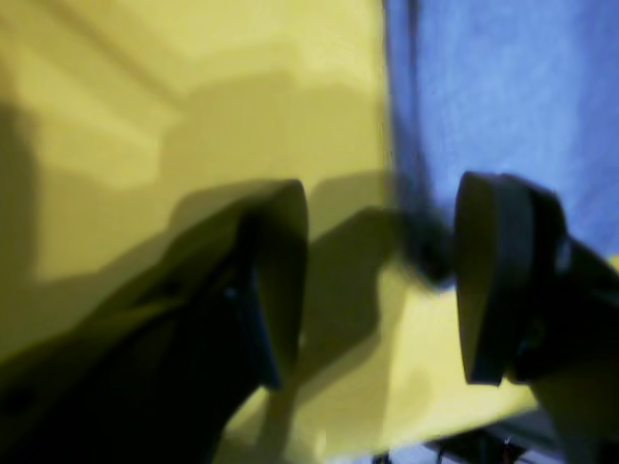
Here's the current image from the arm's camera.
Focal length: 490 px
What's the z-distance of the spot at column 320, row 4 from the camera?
~13.4 centimetres
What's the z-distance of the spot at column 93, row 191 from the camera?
~11.3 centimetres
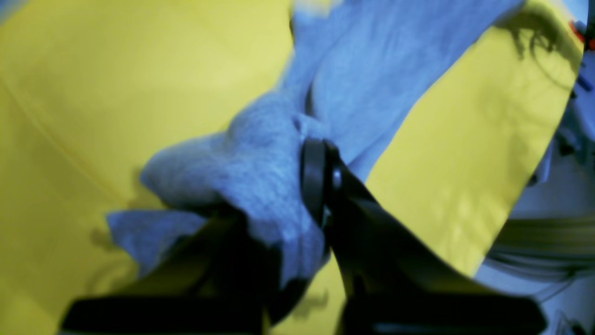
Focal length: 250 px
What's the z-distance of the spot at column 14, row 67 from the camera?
~27.5 centimetres
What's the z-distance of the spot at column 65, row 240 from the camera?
~25.3 centimetres
